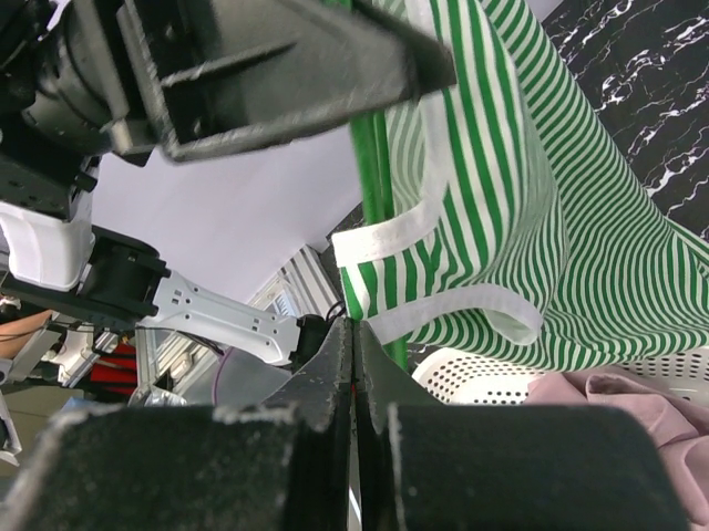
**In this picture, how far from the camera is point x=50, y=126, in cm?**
That's 21.3 cm.

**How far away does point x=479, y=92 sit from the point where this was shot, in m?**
I'd estimate 0.146 m.

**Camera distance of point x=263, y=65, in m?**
That's 0.132 m.

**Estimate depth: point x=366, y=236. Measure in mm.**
It's about 144 mm away.

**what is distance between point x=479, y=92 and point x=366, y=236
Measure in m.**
Around 0.062 m.

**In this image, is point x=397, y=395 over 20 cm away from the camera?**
no

